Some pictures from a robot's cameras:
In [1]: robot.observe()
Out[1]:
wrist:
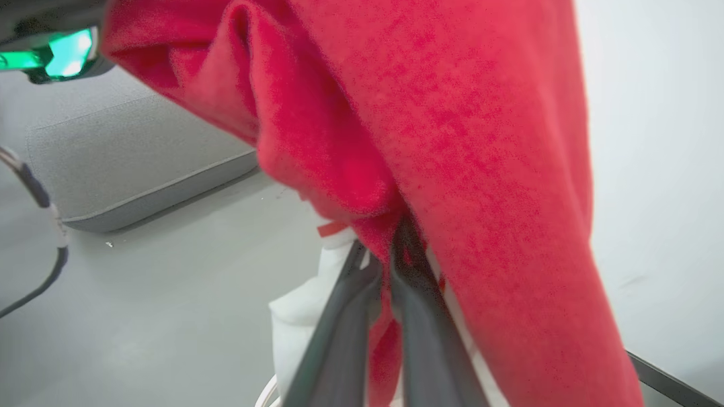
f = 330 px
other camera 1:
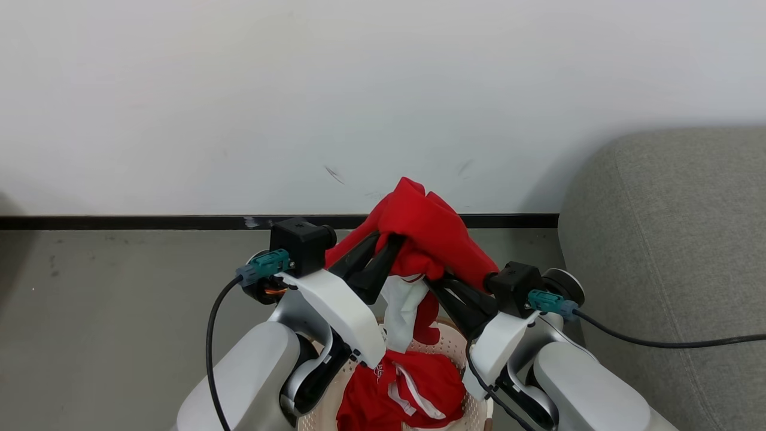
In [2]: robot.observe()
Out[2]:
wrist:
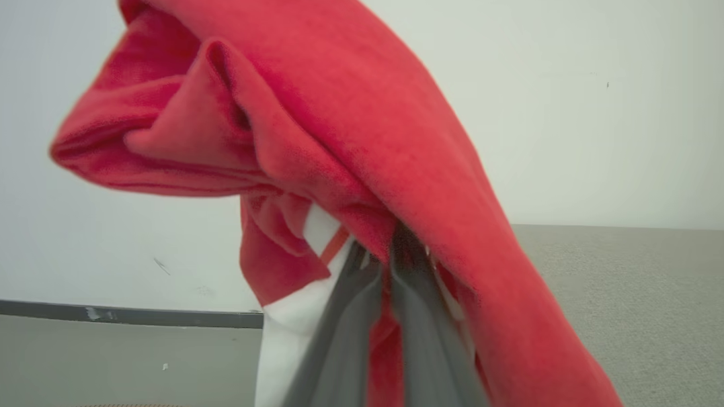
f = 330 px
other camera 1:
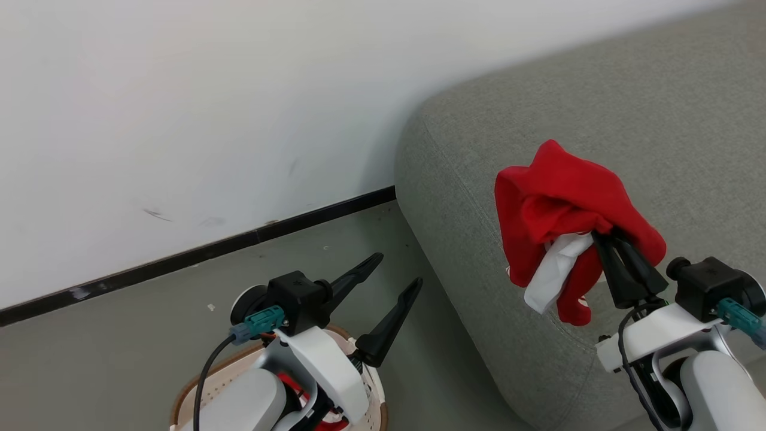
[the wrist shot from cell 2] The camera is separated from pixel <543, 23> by 48 cm.
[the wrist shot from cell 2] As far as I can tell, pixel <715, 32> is 46 cm from the camera.
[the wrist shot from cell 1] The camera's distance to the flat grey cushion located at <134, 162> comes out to 60 cm.
